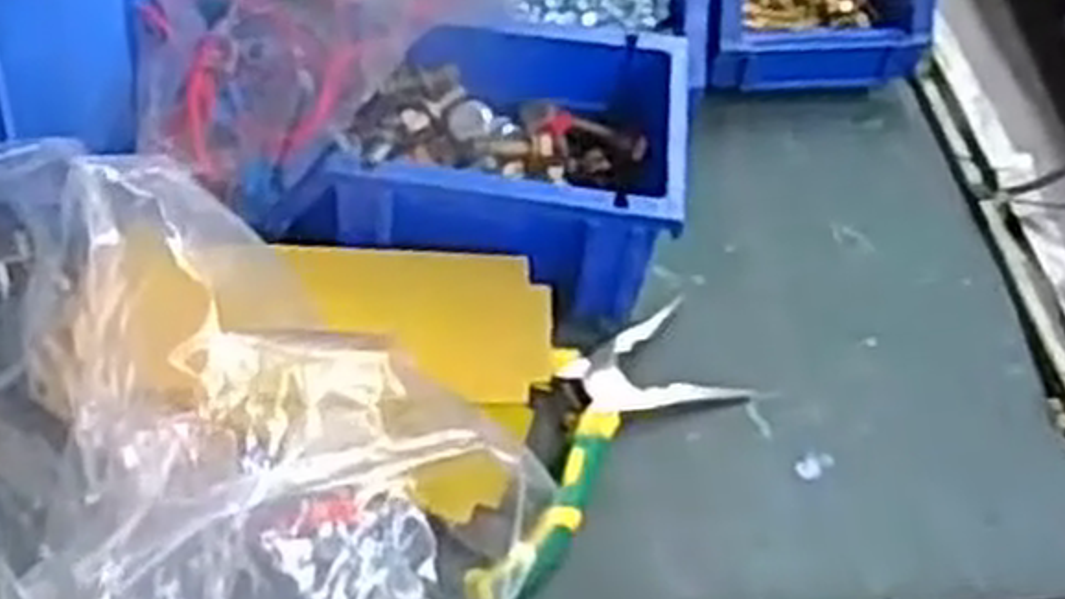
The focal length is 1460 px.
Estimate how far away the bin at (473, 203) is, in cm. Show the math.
Edge pixels: (300, 193), (688, 190)
True span: about 16.1 cm
Span in pixels = sqrt((688 - 300)^2 + (193 - 190)^2) = 388 px
Depth = focal length * true span / span in pixels = 1460 * 16.1 / 388 = 60.6 cm
